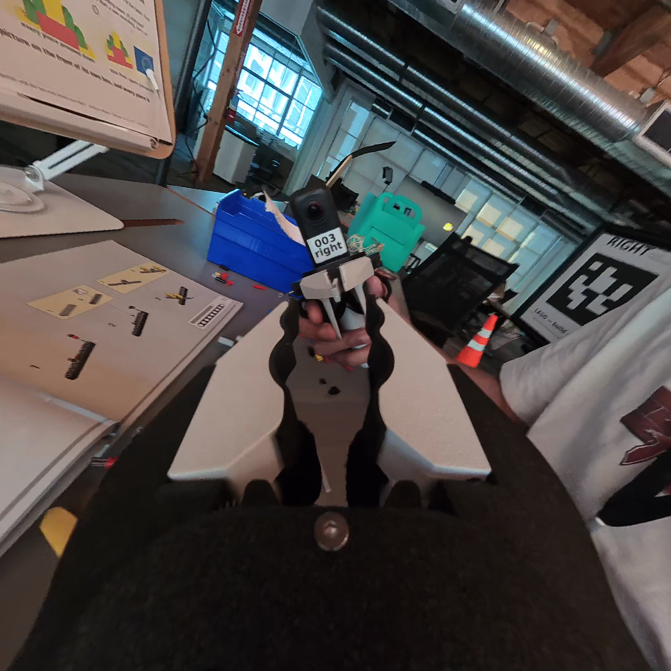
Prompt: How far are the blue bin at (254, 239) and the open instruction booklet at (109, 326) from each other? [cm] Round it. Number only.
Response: 27

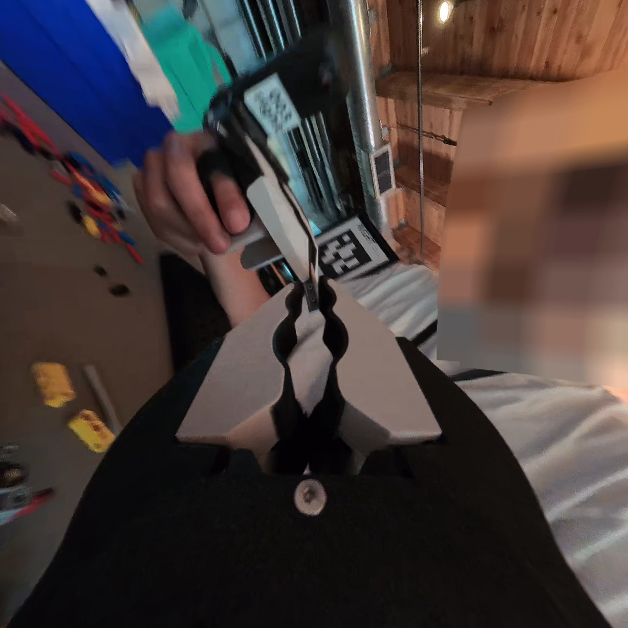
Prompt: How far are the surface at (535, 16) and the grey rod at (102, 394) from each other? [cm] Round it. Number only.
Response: 351

